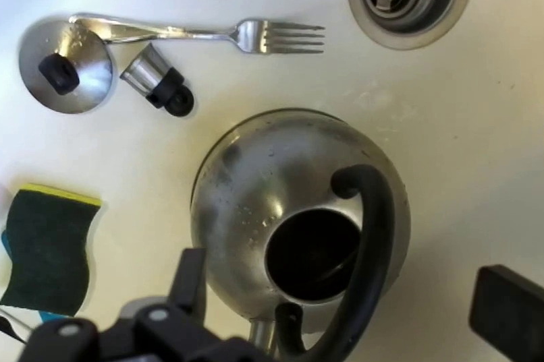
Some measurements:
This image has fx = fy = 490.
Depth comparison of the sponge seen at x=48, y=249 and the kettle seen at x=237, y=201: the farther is the sponge.
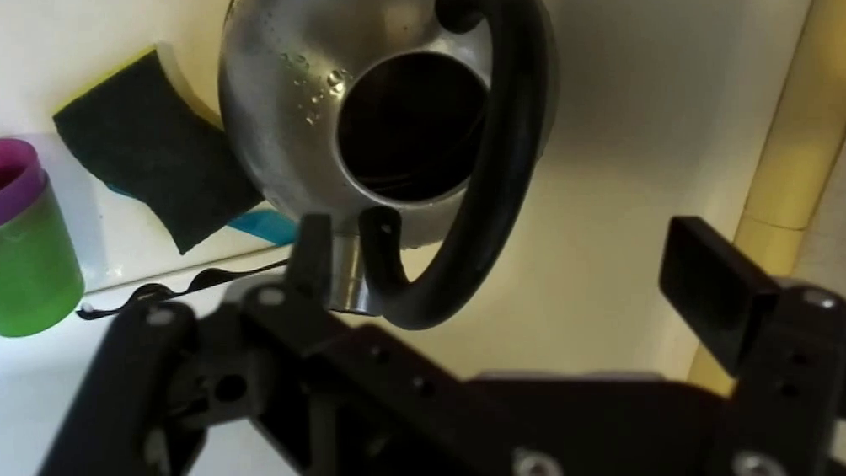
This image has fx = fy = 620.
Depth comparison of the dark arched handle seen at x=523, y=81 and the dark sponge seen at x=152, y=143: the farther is the dark sponge.
